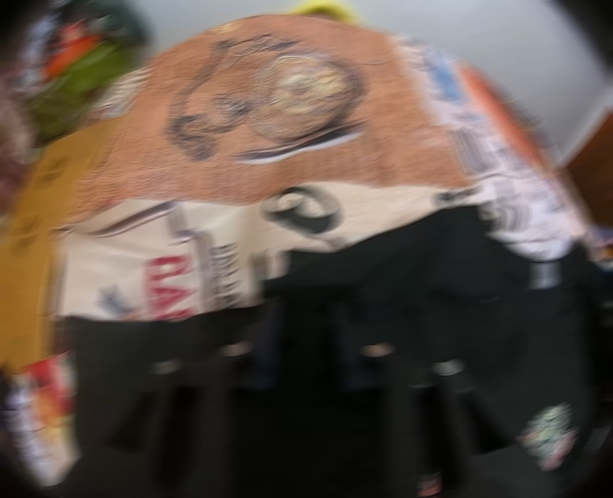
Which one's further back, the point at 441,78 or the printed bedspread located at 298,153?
point at 441,78
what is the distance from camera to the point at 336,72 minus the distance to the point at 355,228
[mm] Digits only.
63
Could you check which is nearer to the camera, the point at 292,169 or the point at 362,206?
point at 362,206
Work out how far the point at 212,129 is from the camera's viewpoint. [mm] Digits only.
209
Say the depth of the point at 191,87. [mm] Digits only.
216
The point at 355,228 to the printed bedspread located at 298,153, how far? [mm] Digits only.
103
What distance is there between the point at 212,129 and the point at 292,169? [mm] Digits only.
104
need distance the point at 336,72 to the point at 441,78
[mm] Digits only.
189
